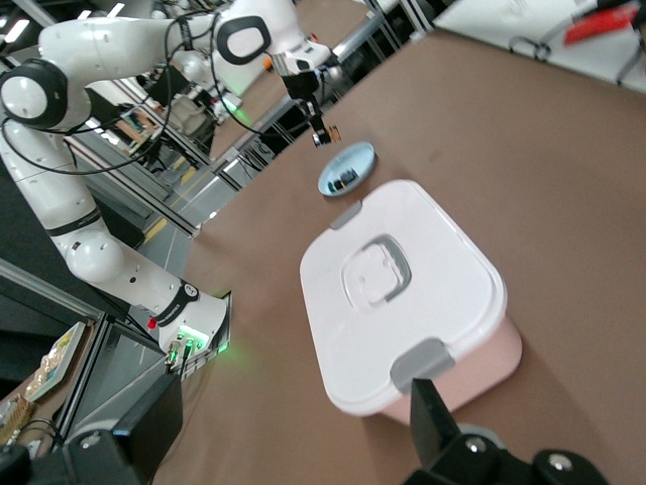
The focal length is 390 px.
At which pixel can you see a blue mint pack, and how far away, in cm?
no blue mint pack in this image
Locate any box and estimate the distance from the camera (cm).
(x=404, y=293), 46 centimetres
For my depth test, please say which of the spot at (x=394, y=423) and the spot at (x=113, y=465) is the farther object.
the spot at (x=394, y=423)
